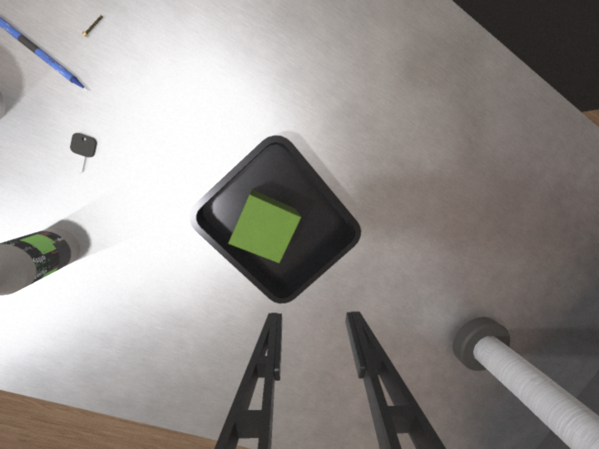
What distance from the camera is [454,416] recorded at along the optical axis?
461 mm

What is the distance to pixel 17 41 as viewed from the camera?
0.247 meters

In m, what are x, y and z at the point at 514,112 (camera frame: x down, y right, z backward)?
(-0.151, 0.291, -0.340)

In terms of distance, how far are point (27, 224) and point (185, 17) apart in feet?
0.954

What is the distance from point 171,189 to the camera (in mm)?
300

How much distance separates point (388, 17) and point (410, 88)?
0.266ft

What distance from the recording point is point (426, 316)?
0.398 meters

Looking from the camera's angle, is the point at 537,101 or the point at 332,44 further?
the point at 537,101

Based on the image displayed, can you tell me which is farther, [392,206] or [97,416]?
[97,416]

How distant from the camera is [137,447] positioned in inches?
44.99

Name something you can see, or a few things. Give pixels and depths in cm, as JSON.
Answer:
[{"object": "bolt", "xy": [92, 26], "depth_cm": 25.0}, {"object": "pen", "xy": [40, 52], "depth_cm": 24.6}, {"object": "block", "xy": [264, 226], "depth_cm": 26.5}, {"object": "key", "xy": [82, 150], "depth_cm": 27.4}, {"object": "bottle", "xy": [35, 258], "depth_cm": 24.2}, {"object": "tray", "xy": [289, 189], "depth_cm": 31.7}]

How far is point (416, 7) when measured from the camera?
0.292 metres

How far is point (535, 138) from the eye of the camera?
35.3 centimetres

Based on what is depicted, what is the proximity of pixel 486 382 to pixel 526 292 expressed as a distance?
0.594 feet

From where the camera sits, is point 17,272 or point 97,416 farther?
point 97,416

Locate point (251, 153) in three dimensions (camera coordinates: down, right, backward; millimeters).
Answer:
(-76, -51, -268)

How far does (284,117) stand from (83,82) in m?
0.212

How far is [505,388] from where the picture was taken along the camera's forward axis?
1.519 feet
